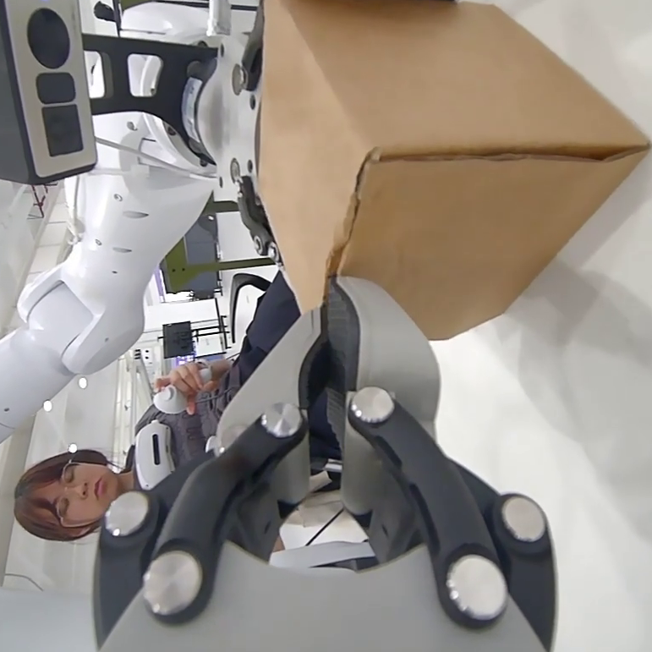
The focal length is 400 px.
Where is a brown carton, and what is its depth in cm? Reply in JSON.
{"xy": [431, 153], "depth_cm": 8.2}
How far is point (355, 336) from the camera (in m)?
0.100
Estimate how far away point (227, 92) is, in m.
0.185
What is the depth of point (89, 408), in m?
4.857
